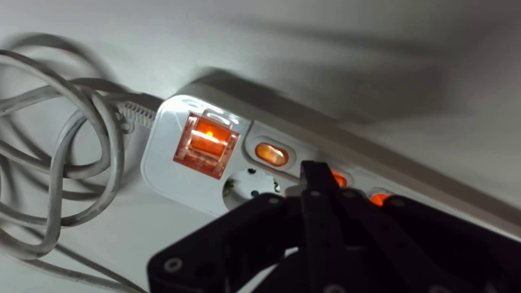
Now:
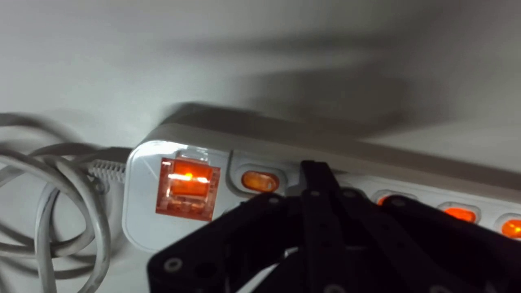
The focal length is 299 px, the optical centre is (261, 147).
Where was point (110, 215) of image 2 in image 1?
[127, 153]
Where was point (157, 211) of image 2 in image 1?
[174, 159]
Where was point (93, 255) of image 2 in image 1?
[100, 185]
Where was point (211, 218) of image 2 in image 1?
[220, 177]
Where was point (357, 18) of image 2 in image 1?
[395, 28]
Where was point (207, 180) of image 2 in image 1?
[225, 142]
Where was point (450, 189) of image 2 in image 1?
[434, 201]
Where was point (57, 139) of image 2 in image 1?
[95, 72]
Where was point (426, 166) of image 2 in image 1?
[418, 177]
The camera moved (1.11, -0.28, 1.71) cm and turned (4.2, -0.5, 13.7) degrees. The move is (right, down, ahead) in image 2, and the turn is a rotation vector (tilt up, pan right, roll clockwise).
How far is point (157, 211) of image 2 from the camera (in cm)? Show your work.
Same point in image 1: (174, 159)
Lens distortion: small
With the camera's turn undone = (174, 159) rotated by (-4.2, 0.5, -13.7) degrees = (184, 201)
Shift in x = 184 - 157 = 27 px
Pixels from centre = 184 - 261 = -77 px
Depth = (focal length * move right - pixels from centre * move ahead) / shift = (299 * 1.11 - (-77) * 1.71) / 27 = (331.89 - (-131.67)) / 27 = 463.56 / 27 = 17.2 cm
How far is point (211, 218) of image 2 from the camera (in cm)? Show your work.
Same point in image 1: (220, 177)
Lens distortion: small
With the camera's turn undone = (220, 177) rotated by (-4.2, 0.5, -13.7) degrees = (233, 208)
Shift in x = 233 - 211 = 22 px
Pixels from centre = 233 - 261 = -28 px
Depth = (focal length * move right - pixels from centre * move ahead) / shift = (299 * 1.11 - (-28) * 1.71) / 22 = (331.89 - (-47.88)) / 22 = 379.77 / 22 = 17.3 cm
